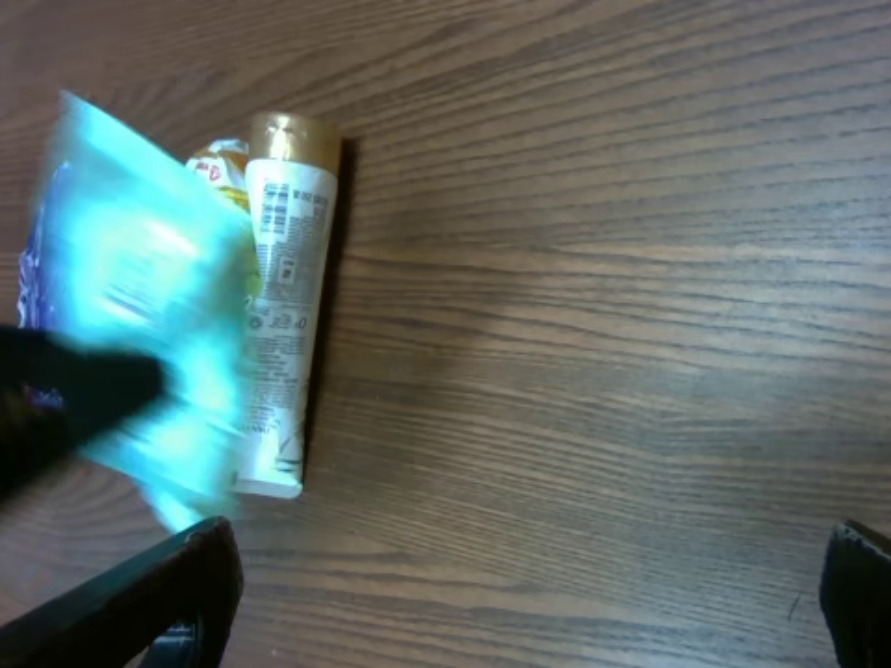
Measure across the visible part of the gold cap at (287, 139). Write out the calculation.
True size ≈ 4.4 cm
Endpoints: (251, 132), (338, 149)
Size in pixels = √((338 - 251)² + (149 - 132)²) = 89 px
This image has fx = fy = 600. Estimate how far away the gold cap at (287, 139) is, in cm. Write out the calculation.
Depth = focal length · true size / size in pixels = 600 · 4.4 / 89 = 29.7 cm
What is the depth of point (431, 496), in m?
0.32
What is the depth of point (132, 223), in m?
0.19
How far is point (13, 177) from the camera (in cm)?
50.4
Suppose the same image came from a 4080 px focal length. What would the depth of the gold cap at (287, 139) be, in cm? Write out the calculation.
Depth = focal length · true size / size in pixels = 4080 · 4.4 / 89 = 201.7 cm
